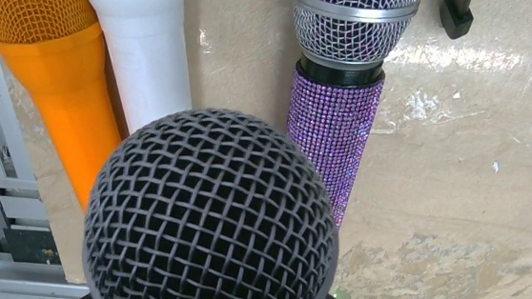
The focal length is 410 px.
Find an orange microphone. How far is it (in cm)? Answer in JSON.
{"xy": [44, 29], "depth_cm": 16.0}
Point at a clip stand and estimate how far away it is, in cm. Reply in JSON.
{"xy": [457, 13], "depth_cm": 17.4}
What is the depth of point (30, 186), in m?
0.291
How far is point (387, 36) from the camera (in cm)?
15.6
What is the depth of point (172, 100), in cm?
19.2
